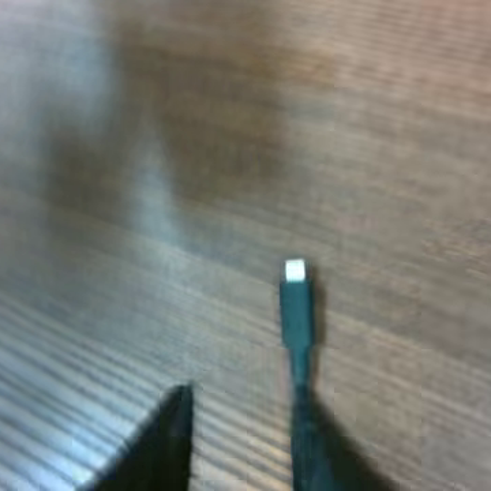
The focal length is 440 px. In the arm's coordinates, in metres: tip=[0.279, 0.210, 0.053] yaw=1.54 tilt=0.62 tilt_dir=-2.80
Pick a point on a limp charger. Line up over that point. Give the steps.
Limp charger: at (298, 334)
Where the gripper would land: (289, 368)
Error right in the picture ≈ 0.004 m
Error up in the picture ≈ 0.012 m
Picture right, in the arm's axes = (cos(yaw), sin(yaw)) = (cos(1.54), sin(1.54)) = (0.031, 1.000)
Picture up, in the arm's axes = (-sin(yaw), cos(yaw)) = (-1.000, 0.031)
Move = error right * picture right + error up * picture up = 0.004 * (0.031, 1.000) + 0.012 * (-1.000, 0.031) = (-0.012, 0.004) m
New position = tip + move = (0.279, 0.210) + (-0.012, 0.004) = (0.267, 0.214) m
Distance to move = sqrt((-0.012)^2 + 0.004^2) = 0.013 m
Lined up before the move (within 0.02 m)? 0.013 < 0.02, so yes
